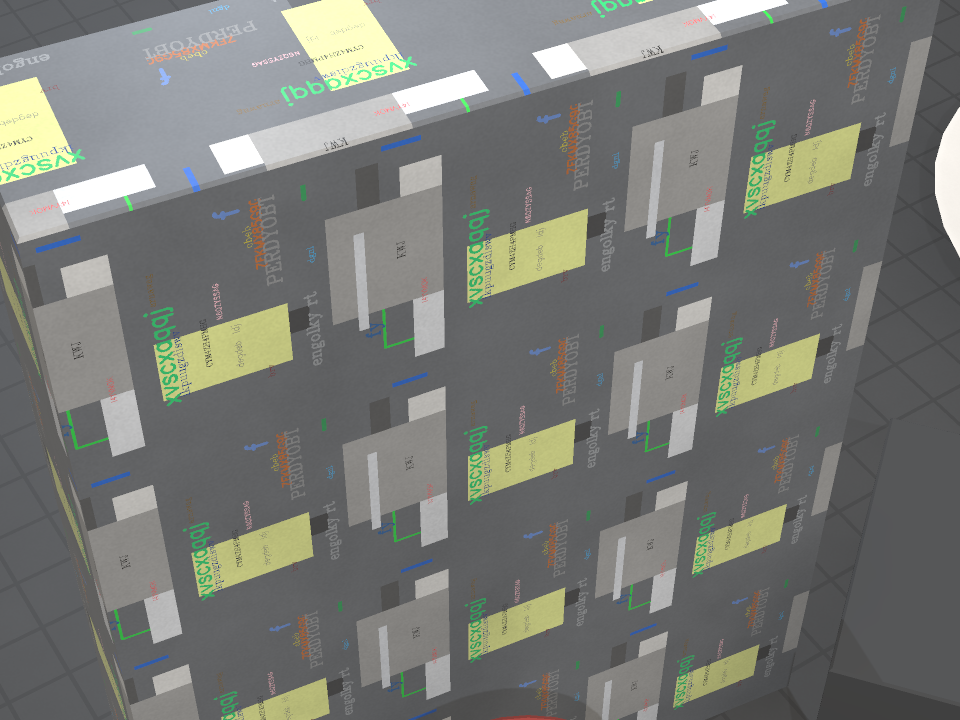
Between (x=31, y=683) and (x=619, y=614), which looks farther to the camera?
(x=31, y=683)

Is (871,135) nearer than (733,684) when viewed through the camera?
Yes

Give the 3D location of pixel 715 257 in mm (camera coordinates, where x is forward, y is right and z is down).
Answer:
(447, 56, -24)

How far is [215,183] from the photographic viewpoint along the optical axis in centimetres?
36.5

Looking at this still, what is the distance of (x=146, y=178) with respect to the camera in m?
0.365

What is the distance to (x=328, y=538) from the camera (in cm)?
45.8

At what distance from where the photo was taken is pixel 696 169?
422 mm

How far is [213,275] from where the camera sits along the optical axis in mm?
381

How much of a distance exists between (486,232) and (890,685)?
0.219m

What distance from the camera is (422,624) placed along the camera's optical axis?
50.1 centimetres

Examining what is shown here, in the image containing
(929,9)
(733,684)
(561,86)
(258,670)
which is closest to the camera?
(561,86)

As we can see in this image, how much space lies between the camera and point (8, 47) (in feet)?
2.784

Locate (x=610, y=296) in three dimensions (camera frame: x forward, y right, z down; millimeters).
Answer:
(440, 30, -15)

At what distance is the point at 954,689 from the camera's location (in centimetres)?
54.6

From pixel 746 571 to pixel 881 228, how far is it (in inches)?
5.17

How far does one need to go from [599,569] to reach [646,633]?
0.045 metres

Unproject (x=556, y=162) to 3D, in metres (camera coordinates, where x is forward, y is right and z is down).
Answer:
(0.401, 0.016, -0.042)

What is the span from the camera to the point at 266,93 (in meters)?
0.383

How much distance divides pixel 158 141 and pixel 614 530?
7.55 inches

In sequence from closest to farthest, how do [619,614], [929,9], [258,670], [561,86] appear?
[561,86]
[929,9]
[258,670]
[619,614]

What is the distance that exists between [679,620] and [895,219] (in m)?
0.276

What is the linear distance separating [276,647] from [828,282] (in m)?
0.167

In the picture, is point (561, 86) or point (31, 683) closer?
point (561, 86)
